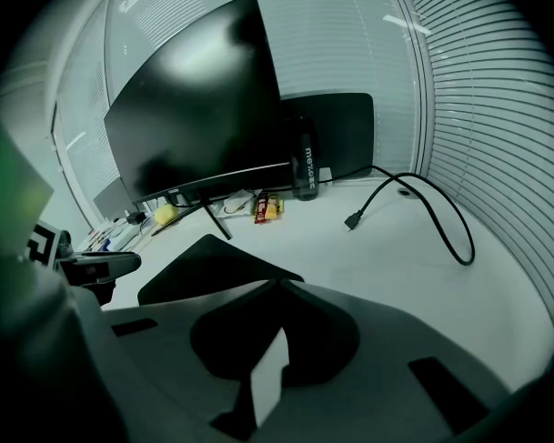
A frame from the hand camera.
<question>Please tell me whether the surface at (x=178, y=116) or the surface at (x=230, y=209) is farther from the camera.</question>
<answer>The surface at (x=230, y=209).</answer>
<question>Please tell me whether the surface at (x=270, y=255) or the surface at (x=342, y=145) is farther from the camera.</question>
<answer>The surface at (x=342, y=145).</answer>
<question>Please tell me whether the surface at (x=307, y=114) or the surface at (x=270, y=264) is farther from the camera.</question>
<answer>The surface at (x=307, y=114).</answer>
